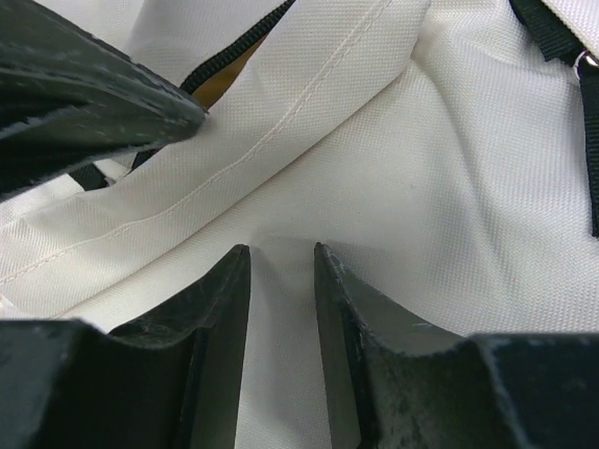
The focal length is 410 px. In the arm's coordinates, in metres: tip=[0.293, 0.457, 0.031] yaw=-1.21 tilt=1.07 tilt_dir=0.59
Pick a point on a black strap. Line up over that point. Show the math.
Black strap: at (555, 41)
Where the gripper would land: (281, 254)
Error right in the image ≈ 0.090 m
Error up in the image ≈ 0.060 m
Image right, in the arm's axes = (cos(yaw), sin(yaw)) = (cos(-1.21), sin(-1.21)) = (0.353, -0.936)
Image up, in the arm's axes = (-sin(yaw), cos(yaw)) = (0.936, 0.353)
Move = error right × image right + error up × image up = 0.090 × (0.353, -0.936) + 0.060 × (0.936, 0.353) = (0.088, -0.063) m
Goal = tip + move = (0.293, 0.457) + (0.088, -0.063) = (0.381, 0.394) m
Distance to move = √(0.088² + (-0.063)²) = 0.108 m
Lined up before the move (within 0.02 m)? 0.108 ≥ 0.02, so no
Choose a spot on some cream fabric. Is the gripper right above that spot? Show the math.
Cream fabric: at (396, 131)
Where the gripper would land: (281, 254)
Error right in the image ≈ 0.044 m
Error up in the image ≈ 0.039 m
Image right, in the arm's axes = (cos(yaw), sin(yaw)) = (cos(-1.21), sin(-1.21)) = (0.353, -0.936)
Image up, in the arm's axes = (-sin(yaw), cos(yaw)) = (0.936, 0.353)
Move = error right × image right + error up × image up = 0.044 × (0.353, -0.936) + 0.039 × (0.936, 0.353) = (0.052, -0.027) m
Goal = tip + move = (0.293, 0.457) + (0.052, -0.027) = (0.345, 0.430) m
Distance to move = √(0.052² + (-0.027)²) = 0.059 m
Lined up (within 0.02 m)? 0.059 ≥ 0.02, so no
